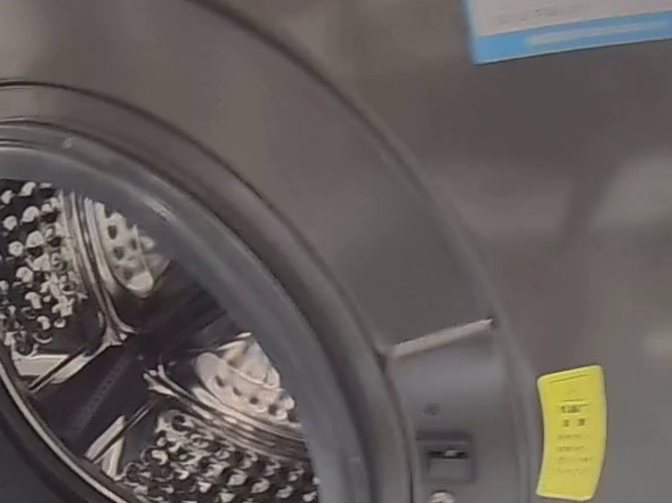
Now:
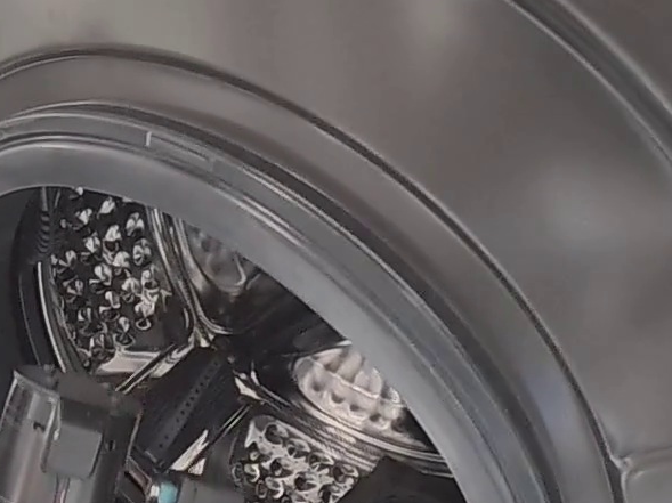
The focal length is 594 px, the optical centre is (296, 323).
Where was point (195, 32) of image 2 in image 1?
[94, 74]
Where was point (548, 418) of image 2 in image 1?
[330, 327]
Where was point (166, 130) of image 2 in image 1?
[78, 138]
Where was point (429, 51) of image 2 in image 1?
[230, 87]
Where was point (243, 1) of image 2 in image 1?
[123, 56]
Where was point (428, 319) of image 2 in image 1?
[243, 260]
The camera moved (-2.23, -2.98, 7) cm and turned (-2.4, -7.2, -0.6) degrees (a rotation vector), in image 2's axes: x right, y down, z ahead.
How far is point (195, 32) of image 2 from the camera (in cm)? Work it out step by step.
Same point in image 1: (94, 74)
Lens distortion: too large to triangulate
Estimated depth ≈ 12.7 cm
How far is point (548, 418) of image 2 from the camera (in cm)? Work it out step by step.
Same point in image 1: (330, 327)
Lens distortion: too large to triangulate
Estimated depth ≈ 13.5 cm
